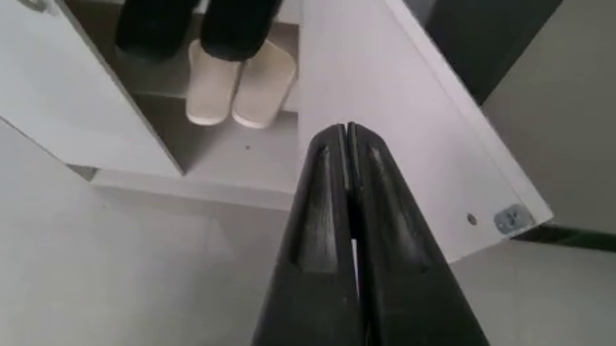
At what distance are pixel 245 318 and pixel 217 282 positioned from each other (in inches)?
4.50

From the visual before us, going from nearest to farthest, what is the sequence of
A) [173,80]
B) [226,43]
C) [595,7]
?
[595,7] → [226,43] → [173,80]

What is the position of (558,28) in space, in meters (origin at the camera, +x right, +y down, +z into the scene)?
(0.215, -0.124, 0.363)

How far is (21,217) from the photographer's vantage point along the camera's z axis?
1180 millimetres

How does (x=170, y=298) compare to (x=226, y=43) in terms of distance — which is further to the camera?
(x=170, y=298)

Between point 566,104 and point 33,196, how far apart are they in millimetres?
1278

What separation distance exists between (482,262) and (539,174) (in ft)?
1.824

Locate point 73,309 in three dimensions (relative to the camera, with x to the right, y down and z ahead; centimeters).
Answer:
(-57.9, 33.7, 108.3)

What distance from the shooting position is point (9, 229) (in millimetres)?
1169

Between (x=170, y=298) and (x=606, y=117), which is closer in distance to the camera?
(x=606, y=117)

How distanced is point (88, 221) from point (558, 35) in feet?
3.804

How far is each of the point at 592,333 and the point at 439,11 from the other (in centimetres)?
85.8

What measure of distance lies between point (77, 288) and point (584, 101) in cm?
114.9

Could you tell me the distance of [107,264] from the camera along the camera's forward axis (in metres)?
1.122

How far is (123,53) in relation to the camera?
0.509m

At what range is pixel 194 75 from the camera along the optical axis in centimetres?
74.9

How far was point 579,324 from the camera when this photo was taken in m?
1.032

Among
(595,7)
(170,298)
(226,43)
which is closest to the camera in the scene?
(595,7)

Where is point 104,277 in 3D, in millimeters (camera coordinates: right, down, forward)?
(-517, 264, 1111)

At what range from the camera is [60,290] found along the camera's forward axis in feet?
3.617

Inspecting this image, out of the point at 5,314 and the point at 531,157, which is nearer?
the point at 531,157

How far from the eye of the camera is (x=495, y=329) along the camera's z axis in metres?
1.029

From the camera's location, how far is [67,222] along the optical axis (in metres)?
1.168
